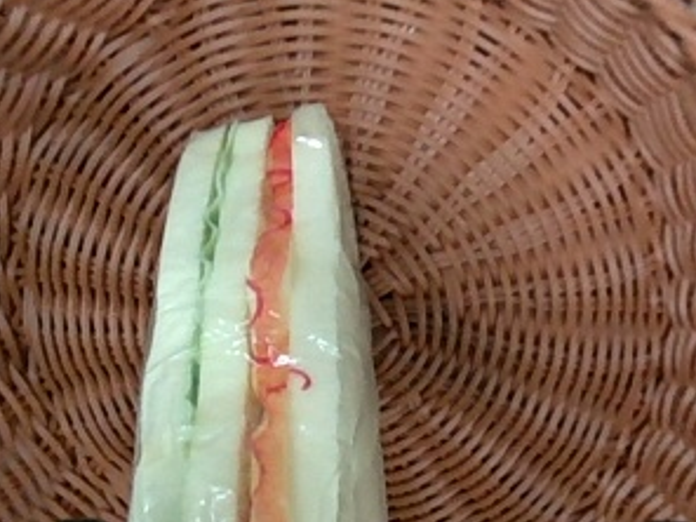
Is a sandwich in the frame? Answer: Yes.
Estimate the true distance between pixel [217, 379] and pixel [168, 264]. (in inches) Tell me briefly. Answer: Around 1.6 in.
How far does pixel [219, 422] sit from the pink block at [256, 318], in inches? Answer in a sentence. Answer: I can't spot any pink block.
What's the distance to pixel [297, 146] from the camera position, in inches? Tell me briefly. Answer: Roughly 10.4 in.
